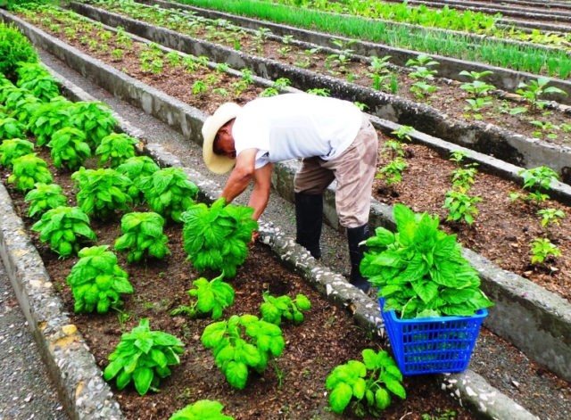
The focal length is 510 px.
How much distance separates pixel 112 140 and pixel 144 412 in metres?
2.89

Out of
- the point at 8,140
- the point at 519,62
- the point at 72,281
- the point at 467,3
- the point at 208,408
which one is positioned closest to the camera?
the point at 208,408

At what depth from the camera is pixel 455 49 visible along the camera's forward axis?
8.19 metres

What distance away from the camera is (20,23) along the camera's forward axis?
1356cm

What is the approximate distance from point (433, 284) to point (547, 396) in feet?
4.34

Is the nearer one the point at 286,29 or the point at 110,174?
the point at 110,174

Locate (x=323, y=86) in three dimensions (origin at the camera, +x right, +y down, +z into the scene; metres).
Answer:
(0.57, -1.86, 7.60)

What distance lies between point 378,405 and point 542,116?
15.6 ft

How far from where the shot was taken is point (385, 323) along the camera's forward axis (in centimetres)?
245

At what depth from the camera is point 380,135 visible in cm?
581

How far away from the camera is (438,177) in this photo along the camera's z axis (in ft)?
15.6

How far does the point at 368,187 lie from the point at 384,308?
1393 mm

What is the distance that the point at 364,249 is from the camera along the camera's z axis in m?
3.63

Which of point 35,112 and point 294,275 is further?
point 35,112

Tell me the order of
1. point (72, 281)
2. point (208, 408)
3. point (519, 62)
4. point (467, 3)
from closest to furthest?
point (208, 408) < point (72, 281) < point (519, 62) < point (467, 3)

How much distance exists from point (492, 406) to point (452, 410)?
0.61ft

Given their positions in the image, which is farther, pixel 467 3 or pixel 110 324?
pixel 467 3

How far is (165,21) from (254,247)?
1129 cm

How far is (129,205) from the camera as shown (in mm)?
4363

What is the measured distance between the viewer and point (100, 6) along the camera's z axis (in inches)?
637

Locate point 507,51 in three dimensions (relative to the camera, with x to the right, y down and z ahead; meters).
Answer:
(3.27, -2.35, 7.50)

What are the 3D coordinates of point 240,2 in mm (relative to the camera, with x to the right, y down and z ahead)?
(-1240, -5723, 13977)

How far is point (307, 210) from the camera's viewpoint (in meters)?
3.92
